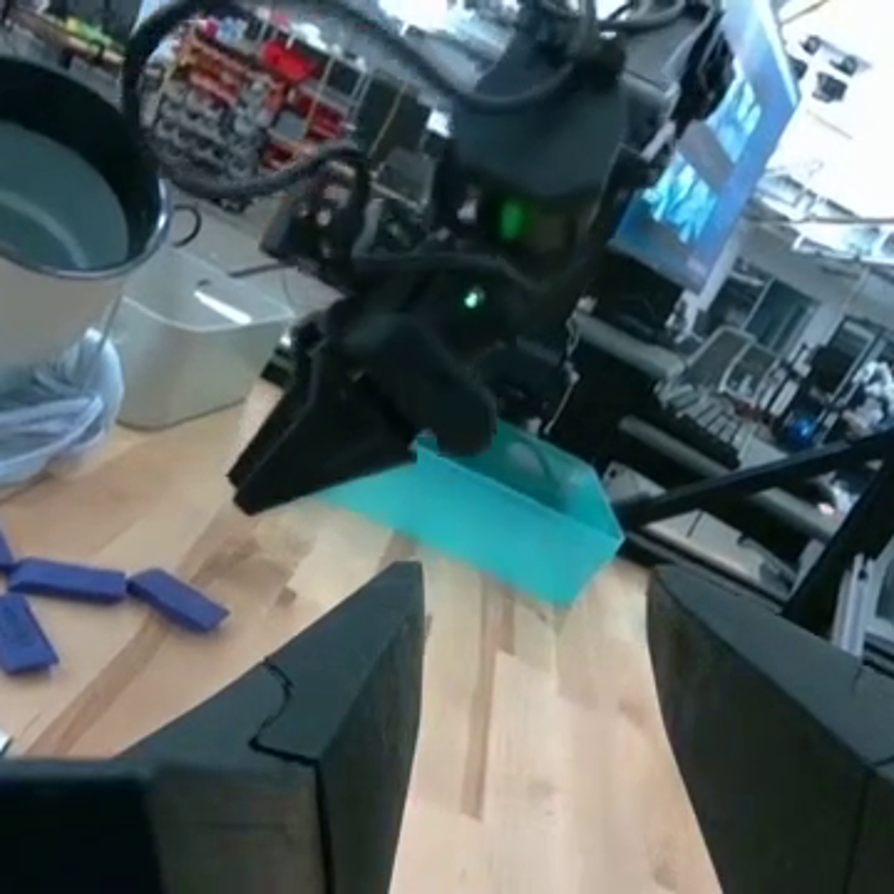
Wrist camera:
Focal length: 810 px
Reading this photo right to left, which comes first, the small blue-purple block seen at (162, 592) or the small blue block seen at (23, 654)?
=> the small blue-purple block
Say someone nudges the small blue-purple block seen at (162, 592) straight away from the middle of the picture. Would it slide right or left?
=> left
